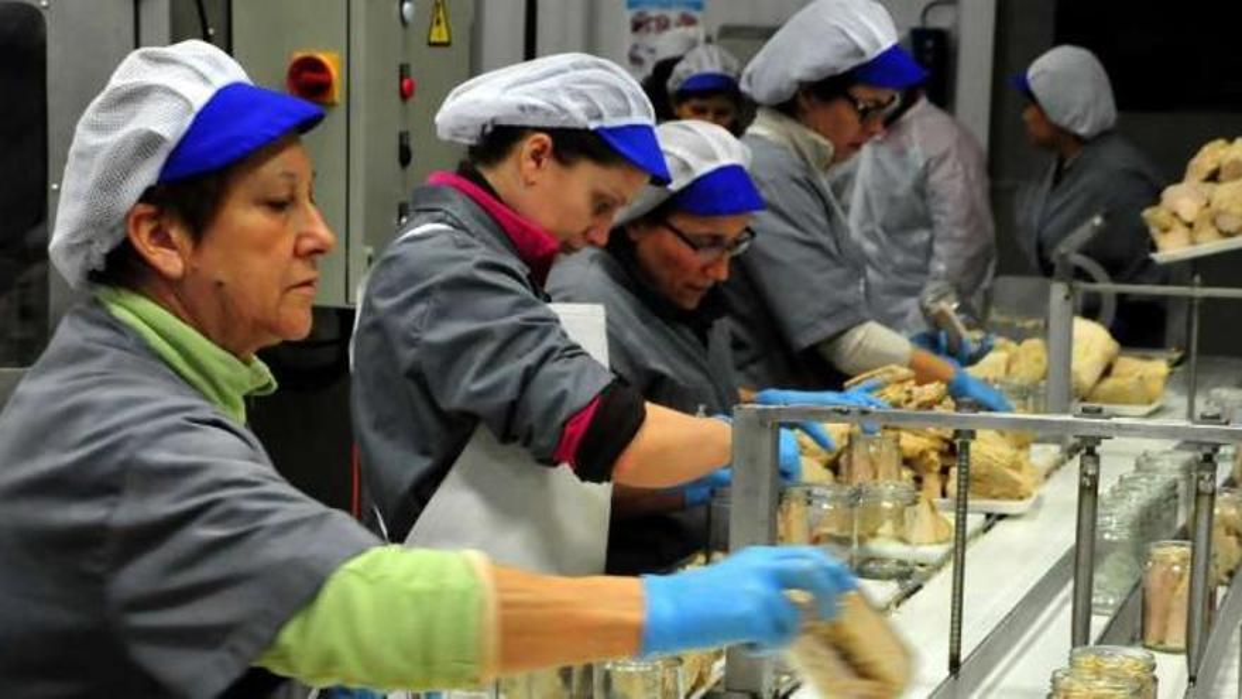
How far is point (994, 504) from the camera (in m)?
2.770
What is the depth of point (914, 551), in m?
2.387
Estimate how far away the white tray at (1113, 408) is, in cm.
368.4
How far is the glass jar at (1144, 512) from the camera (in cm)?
248.0
